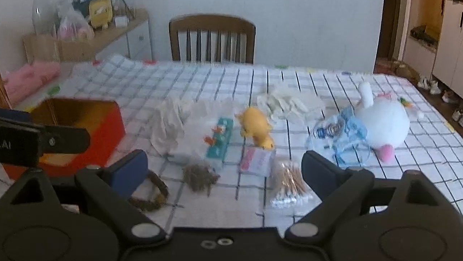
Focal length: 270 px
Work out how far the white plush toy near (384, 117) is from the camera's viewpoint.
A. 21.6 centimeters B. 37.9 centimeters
B
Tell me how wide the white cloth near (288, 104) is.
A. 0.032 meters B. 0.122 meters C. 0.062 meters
C
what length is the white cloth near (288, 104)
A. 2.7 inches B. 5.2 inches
B
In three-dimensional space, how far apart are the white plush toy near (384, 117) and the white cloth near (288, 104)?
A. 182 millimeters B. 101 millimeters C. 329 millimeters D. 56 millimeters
A
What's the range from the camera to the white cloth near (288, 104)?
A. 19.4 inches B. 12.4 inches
A
